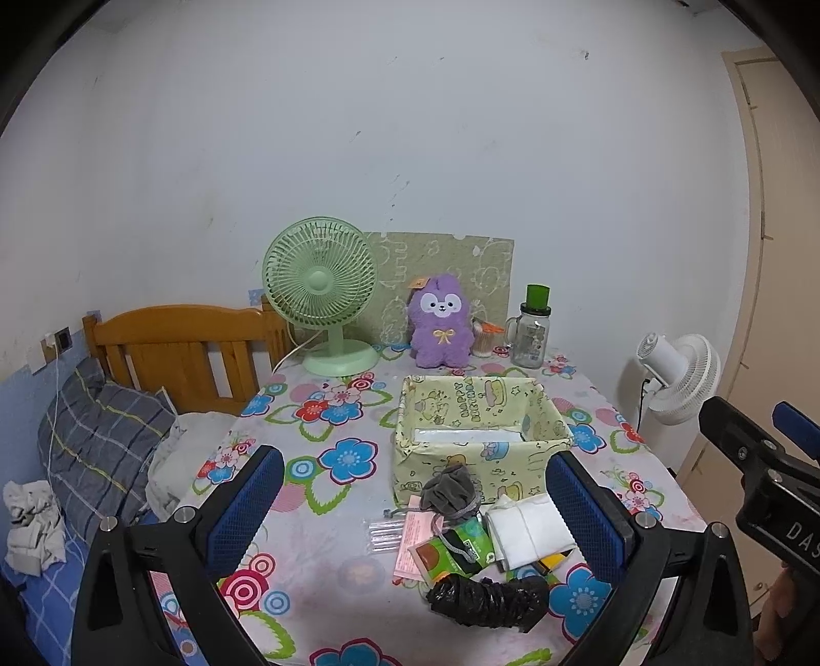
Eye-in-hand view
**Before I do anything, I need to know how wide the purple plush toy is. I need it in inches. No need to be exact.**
5 inches.

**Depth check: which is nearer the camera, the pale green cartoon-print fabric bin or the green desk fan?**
The pale green cartoon-print fabric bin.

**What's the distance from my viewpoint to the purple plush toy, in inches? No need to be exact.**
27 inches.

